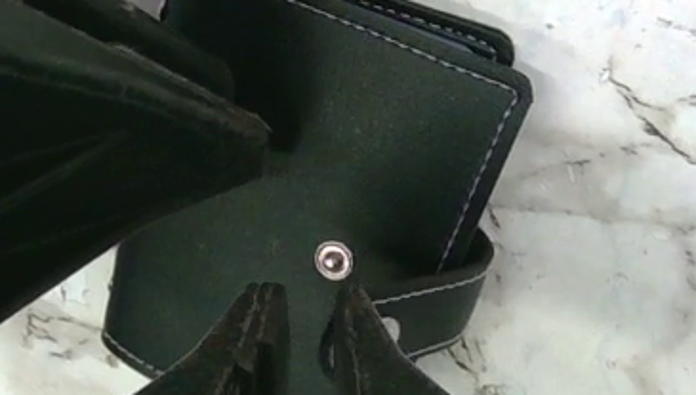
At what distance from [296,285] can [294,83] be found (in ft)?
0.149

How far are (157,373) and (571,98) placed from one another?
0.389 ft

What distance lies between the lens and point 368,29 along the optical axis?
16.1 cm

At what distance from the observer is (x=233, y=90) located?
0.170 m

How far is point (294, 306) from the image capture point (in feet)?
0.611

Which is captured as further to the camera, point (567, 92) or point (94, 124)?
point (567, 92)

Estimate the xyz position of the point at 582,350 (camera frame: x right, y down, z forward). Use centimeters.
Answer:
(5.4, 3.5, 19.1)

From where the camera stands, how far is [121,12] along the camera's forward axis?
0.143 meters

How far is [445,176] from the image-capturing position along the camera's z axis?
0.545ft

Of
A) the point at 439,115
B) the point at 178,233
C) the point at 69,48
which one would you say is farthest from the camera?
the point at 178,233

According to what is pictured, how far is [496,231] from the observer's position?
186 millimetres

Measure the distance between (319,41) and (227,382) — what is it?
86 millimetres

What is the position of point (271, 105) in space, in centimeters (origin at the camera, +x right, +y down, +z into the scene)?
(-1.6, -1.9, 17.3)

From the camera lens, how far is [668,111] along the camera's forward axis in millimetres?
166

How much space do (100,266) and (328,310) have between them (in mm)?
72

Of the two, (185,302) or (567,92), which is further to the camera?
(185,302)

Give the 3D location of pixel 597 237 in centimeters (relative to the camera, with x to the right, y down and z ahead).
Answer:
(5.4, 0.9, 18.0)

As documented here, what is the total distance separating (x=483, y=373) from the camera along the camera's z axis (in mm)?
201

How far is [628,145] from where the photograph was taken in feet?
0.561

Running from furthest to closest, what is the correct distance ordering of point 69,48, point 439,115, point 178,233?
1. point 178,233
2. point 439,115
3. point 69,48

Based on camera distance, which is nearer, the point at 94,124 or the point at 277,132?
the point at 94,124

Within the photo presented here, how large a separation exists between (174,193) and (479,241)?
0.217 feet
